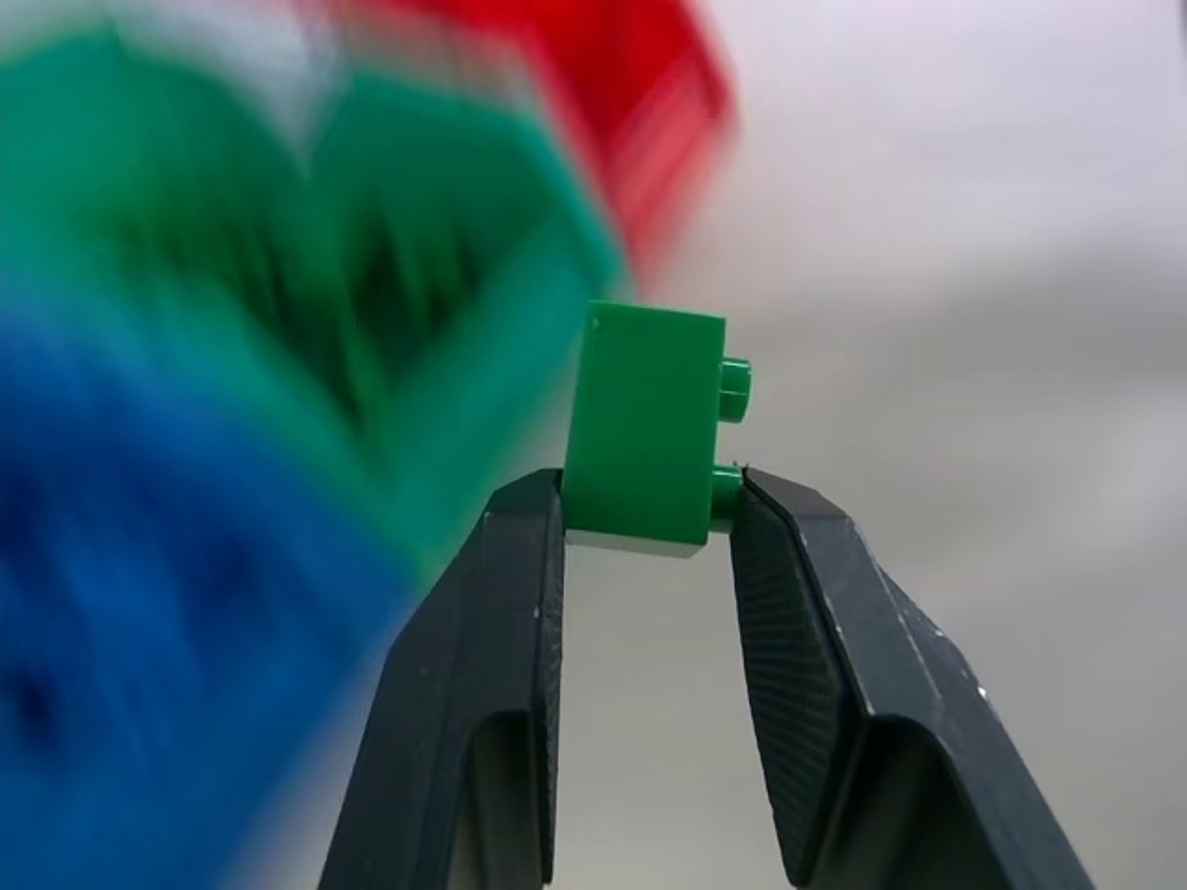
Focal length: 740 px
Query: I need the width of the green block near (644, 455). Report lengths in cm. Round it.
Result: 2
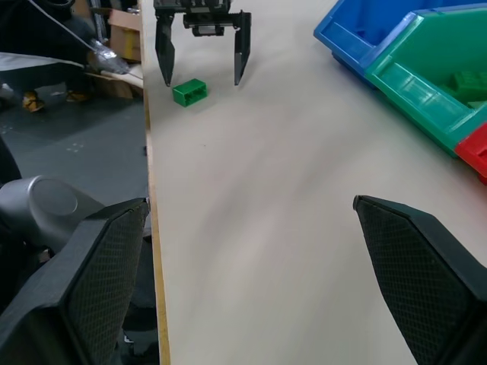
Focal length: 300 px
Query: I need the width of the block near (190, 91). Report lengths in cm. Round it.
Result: 2
